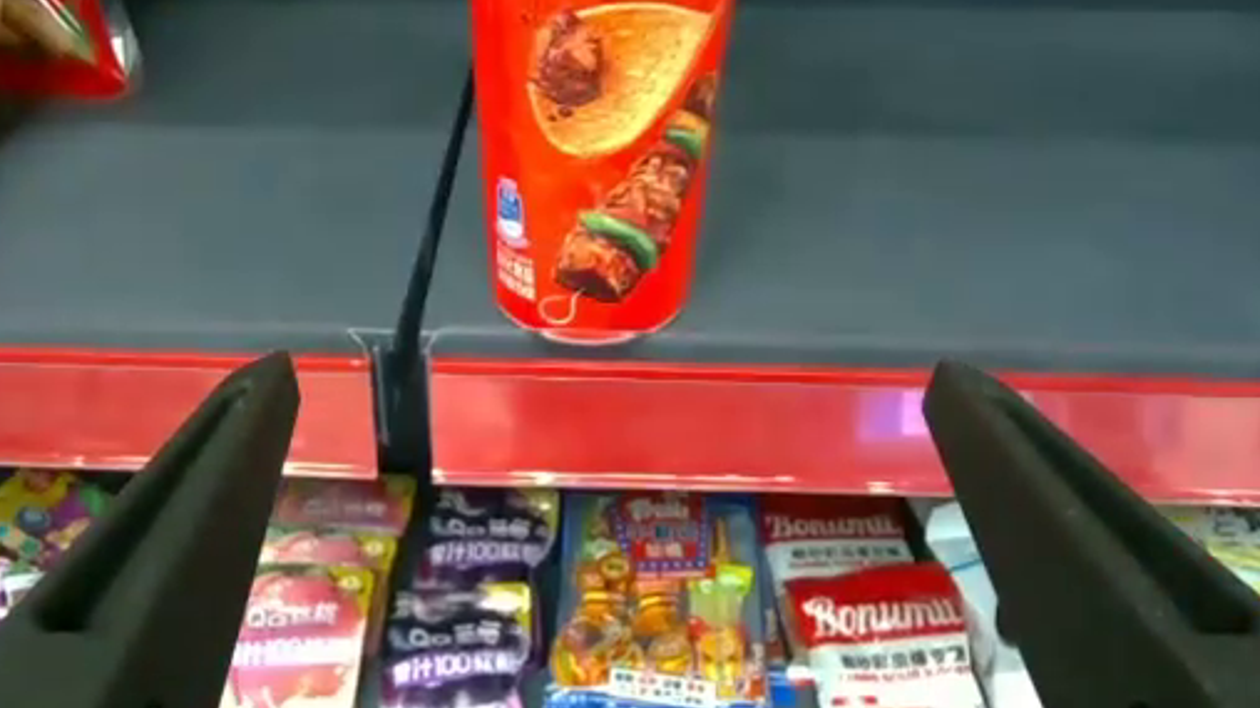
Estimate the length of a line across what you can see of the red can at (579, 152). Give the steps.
Real span ≈ 6.2 cm
Endpoints: (480, 152), (709, 152)
Apparent span = 709 - 480 = 229 px
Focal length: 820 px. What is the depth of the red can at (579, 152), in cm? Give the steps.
Depth = focal length × real span / apparent span = 820 × 6.2 / 229 = 22.2 cm
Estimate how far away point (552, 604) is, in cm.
63.0
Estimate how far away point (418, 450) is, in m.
0.268
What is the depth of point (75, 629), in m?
0.083
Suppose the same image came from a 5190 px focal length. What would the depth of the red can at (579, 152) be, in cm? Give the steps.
Depth = focal length × real span / apparent span = 5190 × 6.2 / 229 = 140.5 cm
